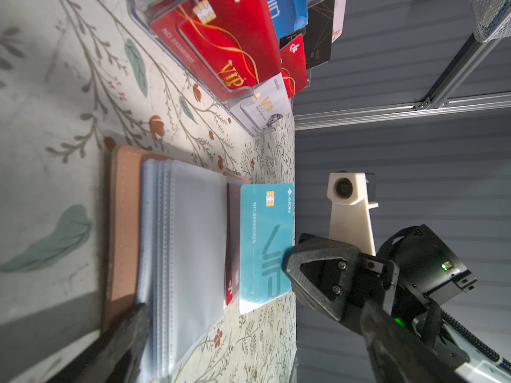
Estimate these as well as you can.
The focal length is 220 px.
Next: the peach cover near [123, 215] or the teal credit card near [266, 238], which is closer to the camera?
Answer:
peach cover
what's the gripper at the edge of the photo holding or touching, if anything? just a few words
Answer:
nothing clearly in its grip
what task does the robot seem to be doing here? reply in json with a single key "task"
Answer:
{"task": "handling bank-style cards and a card holder with clear sleeves"}
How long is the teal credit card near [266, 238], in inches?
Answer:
3.3
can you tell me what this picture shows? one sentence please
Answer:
a table with a floral cloth holds an open card holder with clear sleeves and several plastic cards, with a black robot arm carrying a small white camera on the other side and a grey corrugated wall behind.
